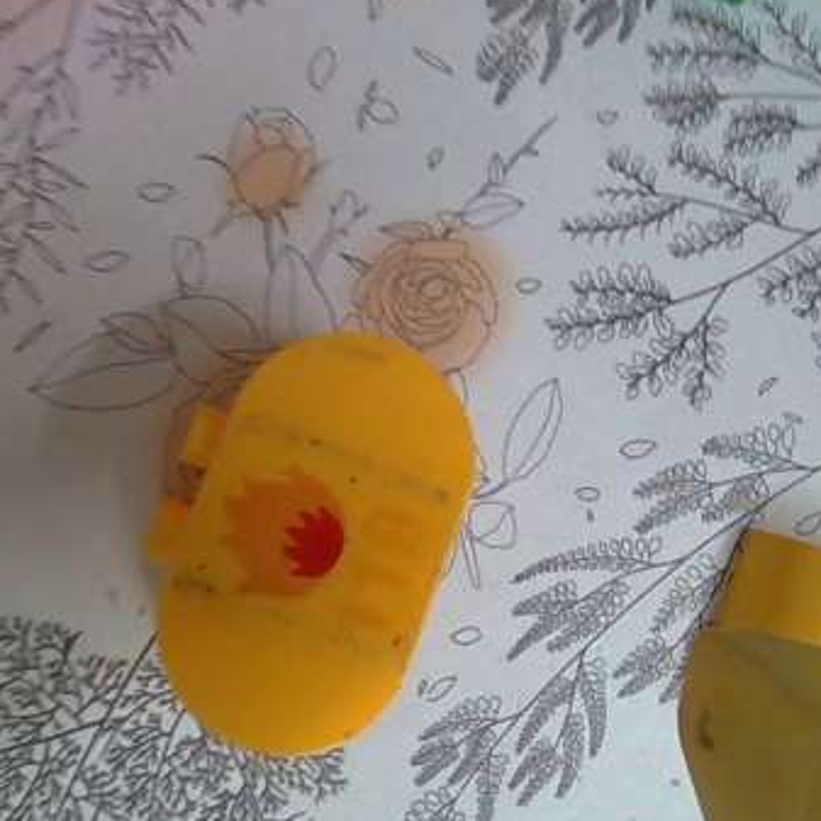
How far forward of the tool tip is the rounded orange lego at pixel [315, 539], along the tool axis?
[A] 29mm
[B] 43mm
B
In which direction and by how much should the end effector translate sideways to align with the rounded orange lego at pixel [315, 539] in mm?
Right 4mm.
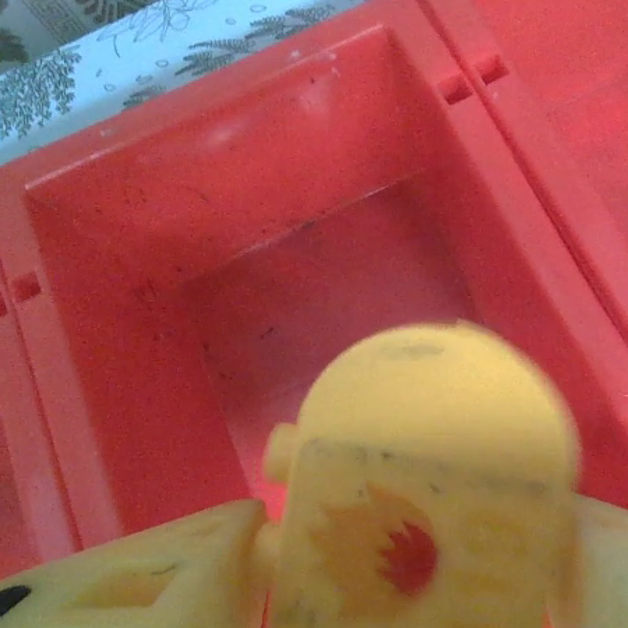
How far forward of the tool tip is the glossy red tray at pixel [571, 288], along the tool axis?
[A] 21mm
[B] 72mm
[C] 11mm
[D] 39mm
D
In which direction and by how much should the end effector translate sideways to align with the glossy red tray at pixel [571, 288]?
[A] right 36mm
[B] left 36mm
A
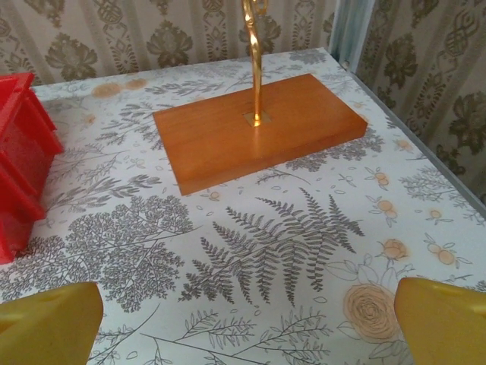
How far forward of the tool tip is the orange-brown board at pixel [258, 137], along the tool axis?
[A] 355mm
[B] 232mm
B
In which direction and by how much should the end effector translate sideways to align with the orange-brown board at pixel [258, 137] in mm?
Right 15mm.
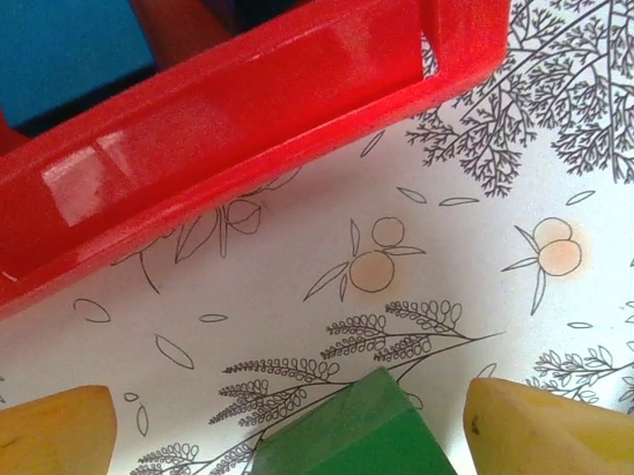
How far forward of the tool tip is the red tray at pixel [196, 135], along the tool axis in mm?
11mm.
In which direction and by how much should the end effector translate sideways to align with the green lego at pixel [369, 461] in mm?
Right 15mm.
